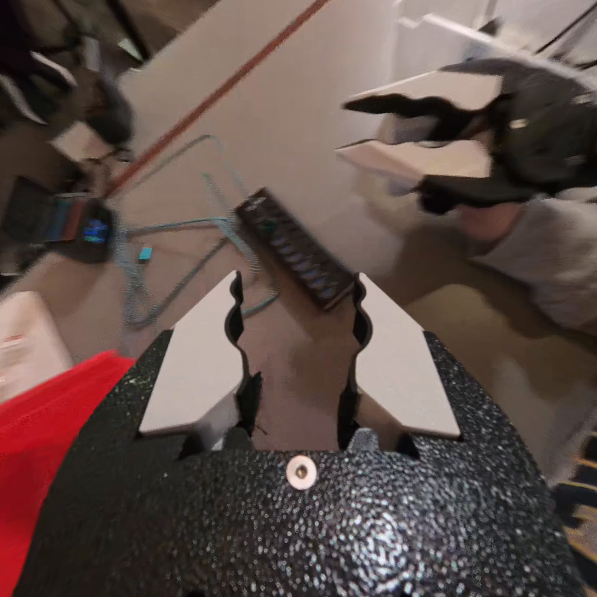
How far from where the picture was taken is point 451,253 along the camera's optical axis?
27.4 cm

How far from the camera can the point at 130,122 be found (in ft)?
1.28

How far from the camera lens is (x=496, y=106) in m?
0.17

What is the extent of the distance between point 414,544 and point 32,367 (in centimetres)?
43.2

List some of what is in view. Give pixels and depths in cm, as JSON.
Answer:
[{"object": "long black USB hub", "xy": [290, 248], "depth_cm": 27.7}, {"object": "teal plug", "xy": [145, 253], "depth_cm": 32.5}]

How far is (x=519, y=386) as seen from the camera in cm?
23.4

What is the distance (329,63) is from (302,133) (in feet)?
0.42

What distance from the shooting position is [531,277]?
0.23 m

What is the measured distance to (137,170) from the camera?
14.61 inches

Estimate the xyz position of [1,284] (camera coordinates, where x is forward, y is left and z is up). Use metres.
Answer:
(0.369, 0.438, 0.020)

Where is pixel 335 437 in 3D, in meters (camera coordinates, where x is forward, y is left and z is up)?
(0.243, -0.036, -0.135)

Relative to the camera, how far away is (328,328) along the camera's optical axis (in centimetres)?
27.2

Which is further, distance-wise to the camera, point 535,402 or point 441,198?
point 535,402

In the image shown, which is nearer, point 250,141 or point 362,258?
point 362,258

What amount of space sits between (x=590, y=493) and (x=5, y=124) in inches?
106.41

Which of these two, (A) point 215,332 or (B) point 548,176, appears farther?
(B) point 548,176

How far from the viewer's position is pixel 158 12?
5.460 feet

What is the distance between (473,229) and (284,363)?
0.23 meters
